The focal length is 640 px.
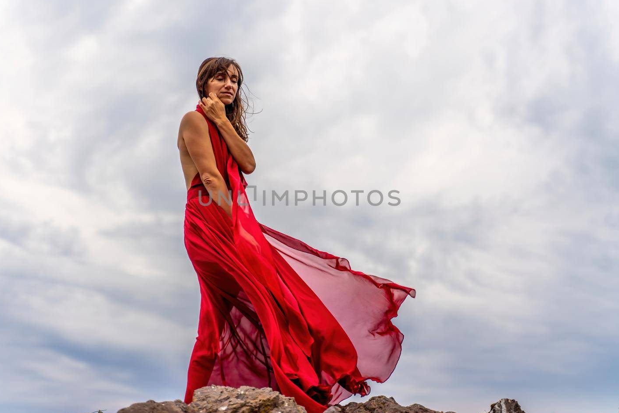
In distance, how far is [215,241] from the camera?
5.61m

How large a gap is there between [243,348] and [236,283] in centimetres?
70

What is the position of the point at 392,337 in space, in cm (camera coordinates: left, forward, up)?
(-81, 630, -128)

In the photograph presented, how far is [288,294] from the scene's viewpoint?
566 centimetres

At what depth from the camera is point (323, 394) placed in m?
5.18

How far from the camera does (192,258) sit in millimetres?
5791

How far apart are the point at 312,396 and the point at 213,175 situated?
2.04 meters

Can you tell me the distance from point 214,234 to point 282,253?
96 cm

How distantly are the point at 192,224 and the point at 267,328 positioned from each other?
1.22 meters

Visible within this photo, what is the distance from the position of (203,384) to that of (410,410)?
1.77 m

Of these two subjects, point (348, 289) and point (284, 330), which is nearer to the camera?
point (284, 330)

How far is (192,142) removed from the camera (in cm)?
571

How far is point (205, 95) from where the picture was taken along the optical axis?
6.21 meters

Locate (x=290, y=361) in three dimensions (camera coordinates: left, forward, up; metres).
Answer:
(0.15, 5.16, -1.24)

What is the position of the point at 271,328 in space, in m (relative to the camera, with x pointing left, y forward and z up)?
(0.31, 5.19, -0.98)

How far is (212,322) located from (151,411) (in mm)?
1898

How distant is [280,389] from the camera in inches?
199

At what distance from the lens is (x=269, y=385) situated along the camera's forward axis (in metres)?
5.94

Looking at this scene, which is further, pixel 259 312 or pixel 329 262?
pixel 329 262

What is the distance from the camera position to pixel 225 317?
5.86m
